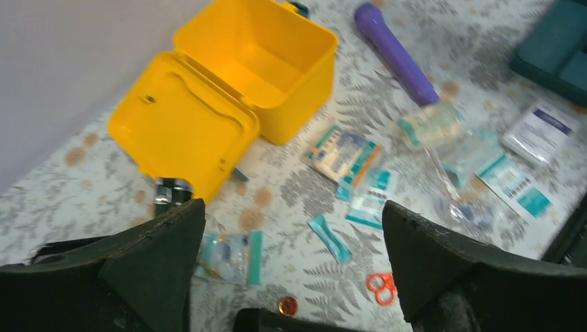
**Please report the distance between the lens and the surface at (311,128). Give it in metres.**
0.510 meters

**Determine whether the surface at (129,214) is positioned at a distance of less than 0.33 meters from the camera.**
No

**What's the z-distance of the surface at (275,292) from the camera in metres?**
0.419 meters

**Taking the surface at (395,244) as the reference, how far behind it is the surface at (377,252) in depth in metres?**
0.297 meters

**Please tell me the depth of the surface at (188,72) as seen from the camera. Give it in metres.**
0.445 meters

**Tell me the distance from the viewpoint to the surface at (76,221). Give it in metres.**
0.490 meters

